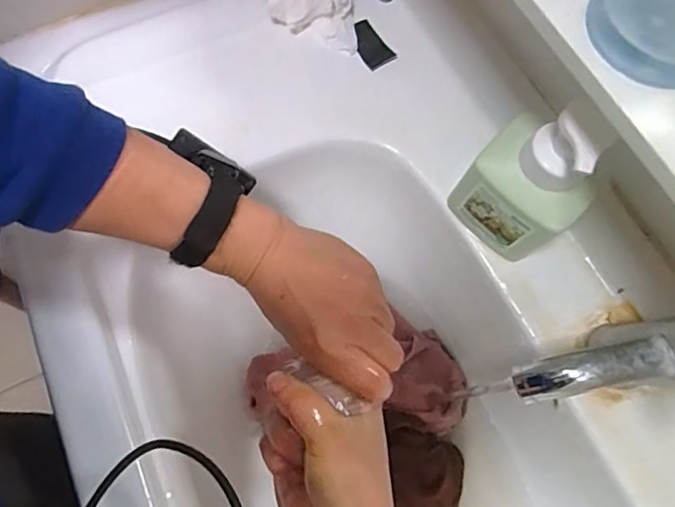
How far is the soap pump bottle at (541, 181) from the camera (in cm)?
43.2
